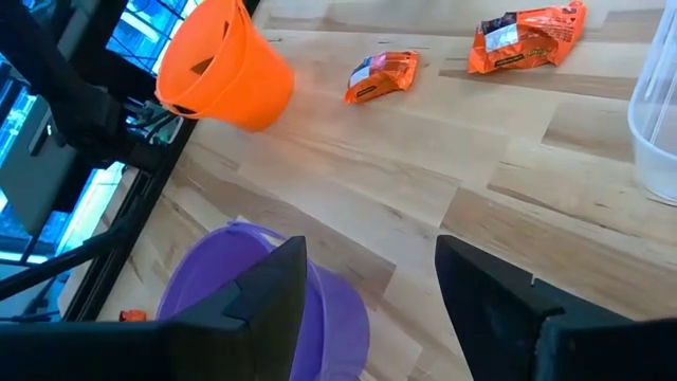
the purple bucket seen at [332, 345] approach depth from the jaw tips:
84 millimeters
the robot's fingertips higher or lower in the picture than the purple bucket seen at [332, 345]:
higher
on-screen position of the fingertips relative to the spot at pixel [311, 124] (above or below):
below
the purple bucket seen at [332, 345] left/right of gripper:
left
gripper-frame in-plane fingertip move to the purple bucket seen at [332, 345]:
left 20 millimeters, then down 121 millimeters
